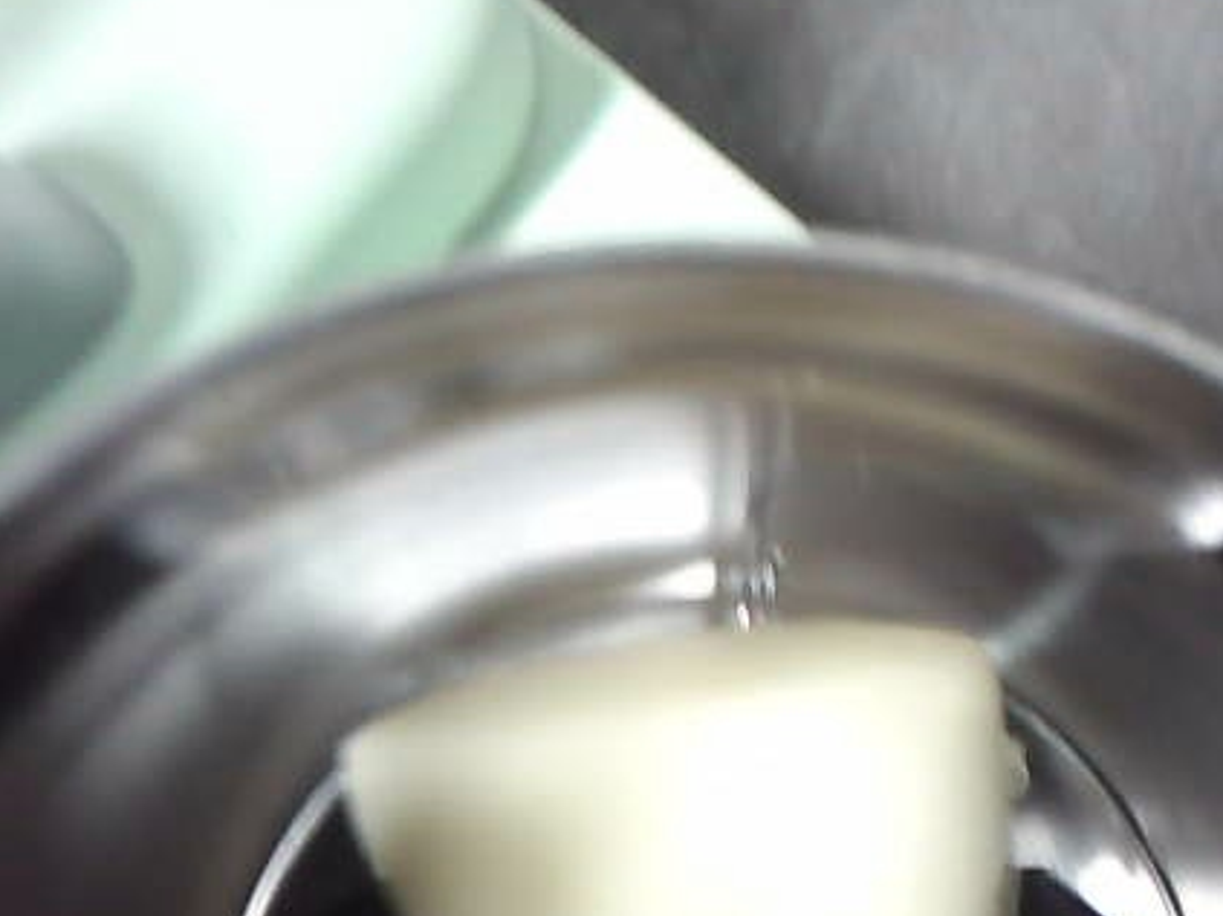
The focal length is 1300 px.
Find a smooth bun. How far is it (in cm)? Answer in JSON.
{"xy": [689, 871], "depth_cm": 9.9}
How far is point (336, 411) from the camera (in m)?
0.10
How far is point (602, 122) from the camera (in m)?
0.17
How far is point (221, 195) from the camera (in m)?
0.14
